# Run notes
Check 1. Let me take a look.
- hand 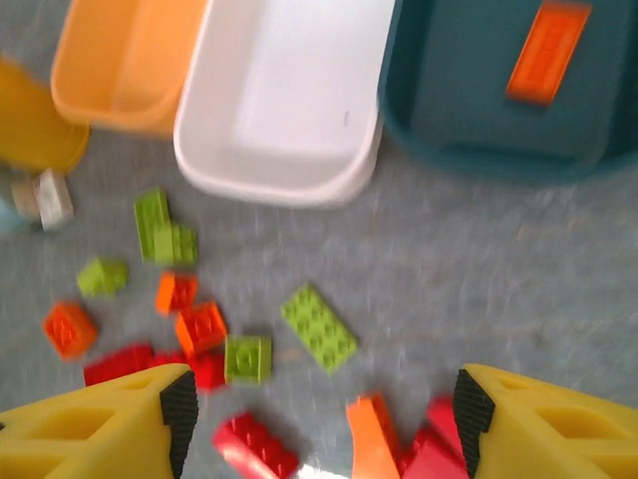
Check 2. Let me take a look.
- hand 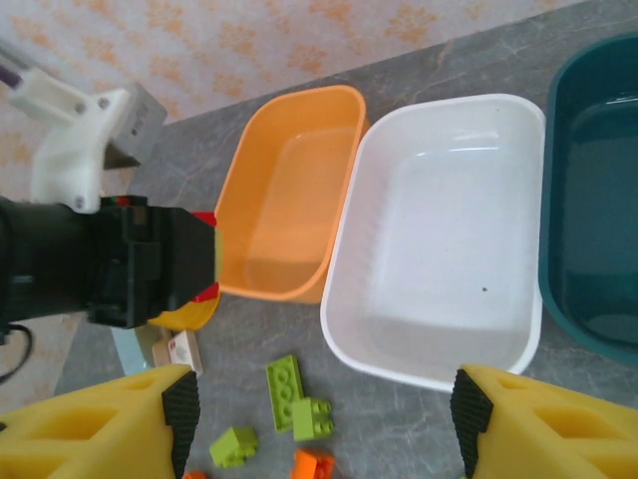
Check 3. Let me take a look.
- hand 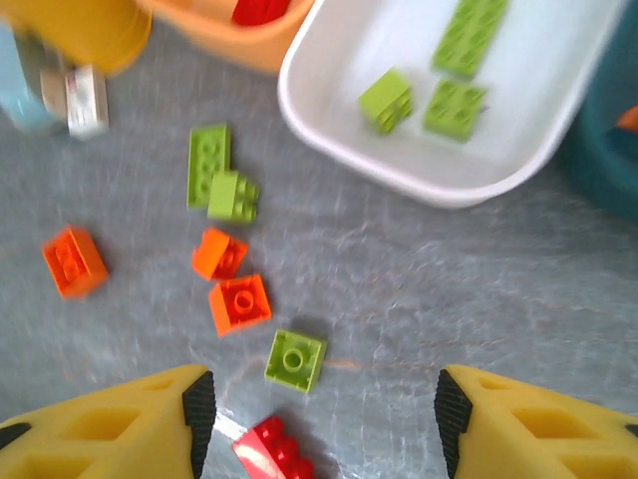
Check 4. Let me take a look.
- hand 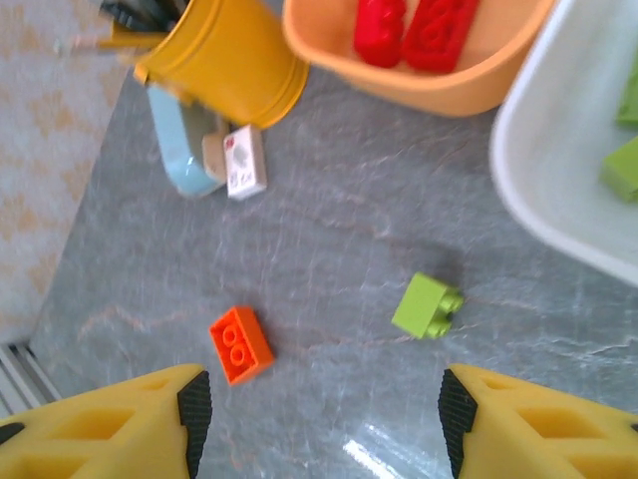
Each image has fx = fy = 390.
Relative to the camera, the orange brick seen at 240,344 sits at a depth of 29 centimeters.
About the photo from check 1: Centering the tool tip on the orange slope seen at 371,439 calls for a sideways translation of 3 centimeters right.
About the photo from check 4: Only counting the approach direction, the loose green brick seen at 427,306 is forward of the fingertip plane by 10 centimeters.
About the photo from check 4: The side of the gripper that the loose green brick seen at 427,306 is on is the right.
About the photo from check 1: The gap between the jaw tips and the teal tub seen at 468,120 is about 26 centimeters.
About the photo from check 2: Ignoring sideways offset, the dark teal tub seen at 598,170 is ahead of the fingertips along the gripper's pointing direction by 25 centimeters.
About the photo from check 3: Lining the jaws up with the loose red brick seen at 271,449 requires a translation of 3 centimeters left and 15 centimeters down.
